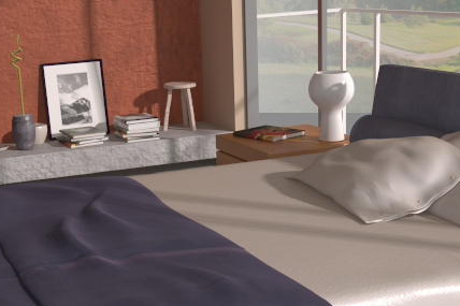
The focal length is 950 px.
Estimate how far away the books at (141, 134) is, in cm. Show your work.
Edges: (120, 135), (159, 133)
Actual size ≈ 27.7 cm
Size in the image = sqrt((159 - 120)^2 + (135 - 133)^2) = 39 px
Depth = focal length * actual size / size in the image = 950 * 27.7 / 39 = 674.7 cm
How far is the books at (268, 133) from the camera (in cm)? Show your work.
Edges: (235, 131), (303, 136)
Actual size ≈ 36.1 cm
Size in the image = sqrt((303 - 235)^2 + (136 - 131)^2) = 68 px
Depth = focal length * actual size / size in the image = 950 * 36.1 / 68 = 504.3 cm
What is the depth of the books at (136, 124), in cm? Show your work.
Edges: (112, 123), (160, 124)
Actual size ≈ 34.0 cm
Size in the image = sqrt((160 - 112)^2 + (124 - 123)^2) = 48 px
Depth = focal length * actual size / size in the image = 950 * 34.0 / 48 = 672.9 cm
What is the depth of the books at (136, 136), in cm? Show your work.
Edges: (114, 135), (159, 136)
Actual size ≈ 32.3 cm
Size in the image = sqrt((159 - 114)^2 + (136 - 135)^2) = 45 px
Depth = focal length * actual size / size in the image = 950 * 32.3 / 45 = 681.9 cm
